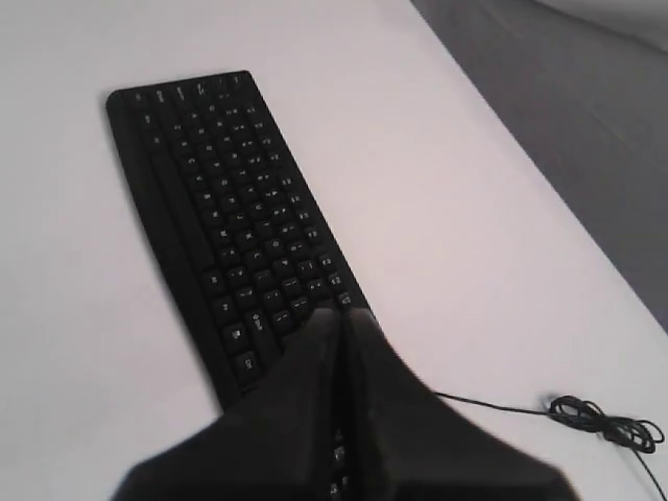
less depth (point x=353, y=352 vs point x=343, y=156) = point x=353, y=352
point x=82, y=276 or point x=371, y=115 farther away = point x=371, y=115
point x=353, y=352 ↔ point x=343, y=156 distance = 46.1 centimeters
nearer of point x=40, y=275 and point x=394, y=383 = point x=394, y=383
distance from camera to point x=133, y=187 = 43.4 centimeters
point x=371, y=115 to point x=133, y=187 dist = 27.5 centimeters
